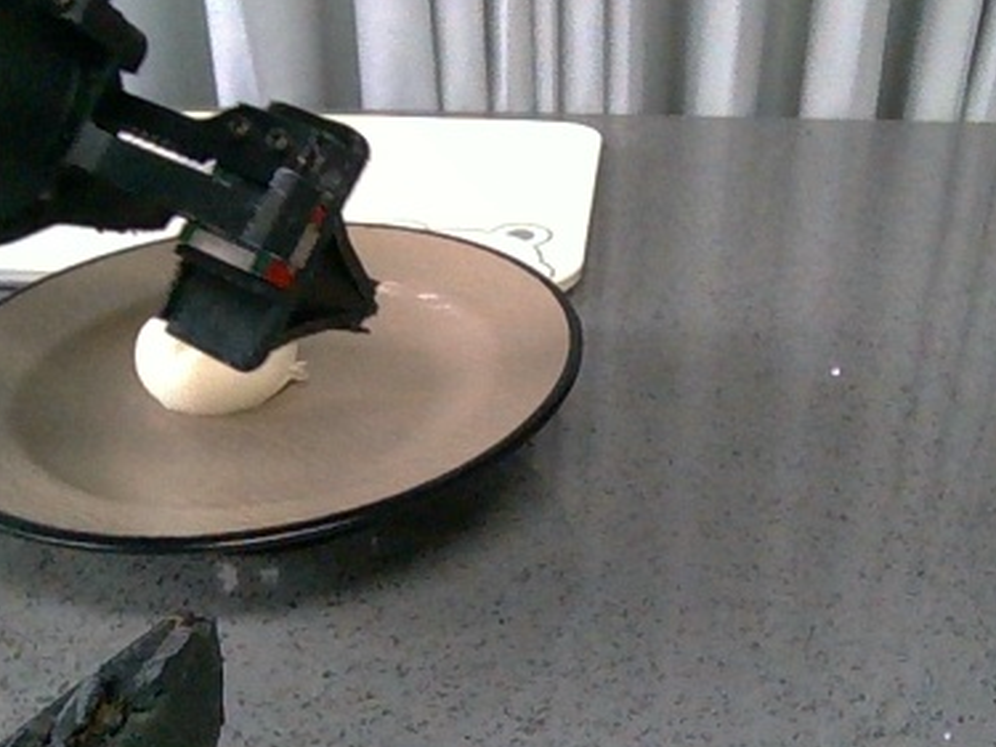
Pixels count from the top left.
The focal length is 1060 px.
Question: Which way is the small white bun @ (184, 378) from the fingertips, left or right, and how far? Measure in metres.
Answer: left 0.132

Question: Is the plate @ (38, 434) located at the right of the gripper, in this picture?
Answer: No

Question: How far forward until the jaws are level with the plate @ (38, 434)? Measure in metres.
Answer: 0.220

Question: gripper pushed 0.3 m where it points... still short of the small white bun @ (184, 378)?
Answer: No

